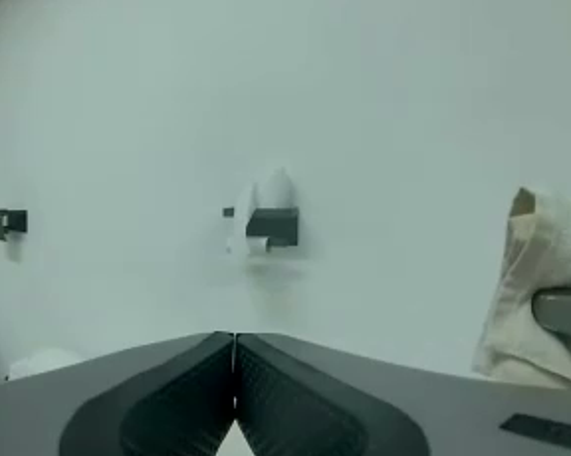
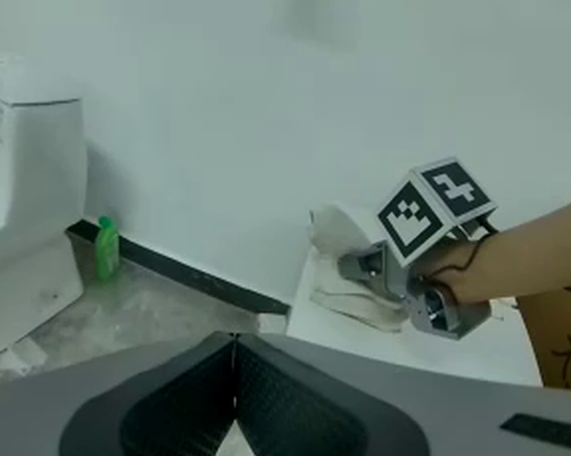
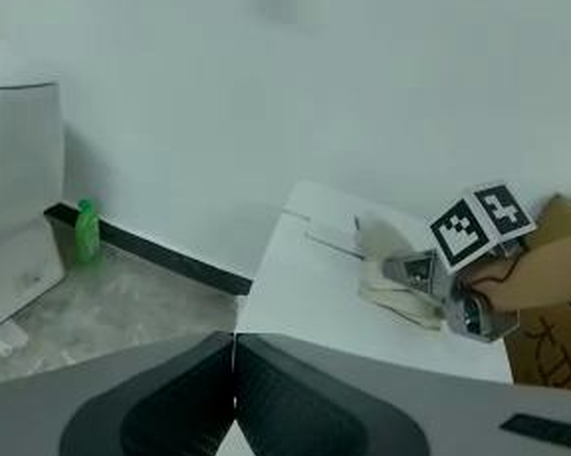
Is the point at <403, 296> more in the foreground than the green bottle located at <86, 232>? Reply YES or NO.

YES

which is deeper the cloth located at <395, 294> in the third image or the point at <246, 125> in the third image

The farther one is the point at <246, 125> in the third image.

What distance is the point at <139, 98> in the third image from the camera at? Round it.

67 cm or so.

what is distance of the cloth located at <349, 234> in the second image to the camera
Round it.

The camera is 40 cm from the cloth located at <349, 234> in the second image.

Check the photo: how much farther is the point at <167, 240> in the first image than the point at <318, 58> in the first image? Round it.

13 cm farther.

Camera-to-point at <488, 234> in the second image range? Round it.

Its depth is about 25 cm.

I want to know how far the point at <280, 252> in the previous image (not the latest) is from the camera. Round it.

Close to 84 cm.

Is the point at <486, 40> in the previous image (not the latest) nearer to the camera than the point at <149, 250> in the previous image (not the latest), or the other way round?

The point at <486, 40> in the previous image (not the latest), it seems.

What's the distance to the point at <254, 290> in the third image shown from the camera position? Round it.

Its depth is about 38 cm.

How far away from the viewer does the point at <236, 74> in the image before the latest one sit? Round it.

61 cm, roughly.

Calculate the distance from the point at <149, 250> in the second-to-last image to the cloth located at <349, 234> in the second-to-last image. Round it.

75 cm

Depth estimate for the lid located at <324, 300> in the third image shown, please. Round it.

Somewhere near 40 cm.

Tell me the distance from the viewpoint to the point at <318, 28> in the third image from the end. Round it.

About 75 cm.

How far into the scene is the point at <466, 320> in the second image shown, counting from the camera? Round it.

It's about 28 cm away.

